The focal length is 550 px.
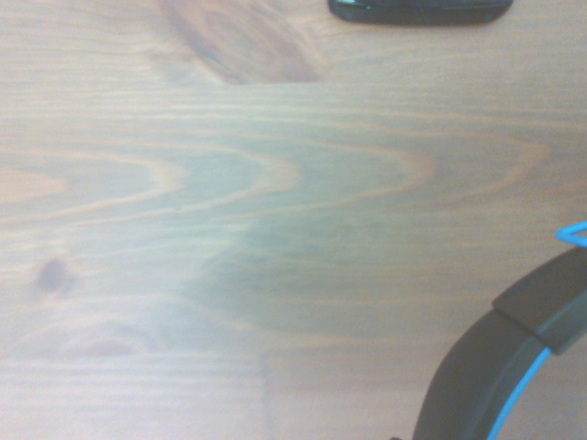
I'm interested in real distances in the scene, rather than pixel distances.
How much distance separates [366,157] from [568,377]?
0.10 m

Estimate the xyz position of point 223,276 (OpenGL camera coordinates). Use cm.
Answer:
(-2.5, -2.1, -19.2)

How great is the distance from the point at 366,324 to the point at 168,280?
7.0cm

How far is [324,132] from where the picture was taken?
0.614 ft

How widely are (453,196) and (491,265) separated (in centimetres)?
2.7

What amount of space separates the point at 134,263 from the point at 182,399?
0.05 meters

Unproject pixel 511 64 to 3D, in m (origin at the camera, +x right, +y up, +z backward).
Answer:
(0.071, 0.050, -0.185)

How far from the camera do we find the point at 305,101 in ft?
0.61

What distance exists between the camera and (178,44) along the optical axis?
0.18m

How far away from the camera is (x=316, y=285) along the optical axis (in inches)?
7.58

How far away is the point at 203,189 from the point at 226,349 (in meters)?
0.06

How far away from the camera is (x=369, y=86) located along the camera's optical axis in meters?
0.18

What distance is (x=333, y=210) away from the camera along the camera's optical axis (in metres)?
0.19

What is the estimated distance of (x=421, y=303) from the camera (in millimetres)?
193

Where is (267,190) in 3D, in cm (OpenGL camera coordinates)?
(-0.9, 0.9, -18.9)

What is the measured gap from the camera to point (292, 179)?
18.9 centimetres

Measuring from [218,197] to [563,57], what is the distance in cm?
12.3

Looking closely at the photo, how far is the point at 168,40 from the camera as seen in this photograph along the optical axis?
18.3 centimetres
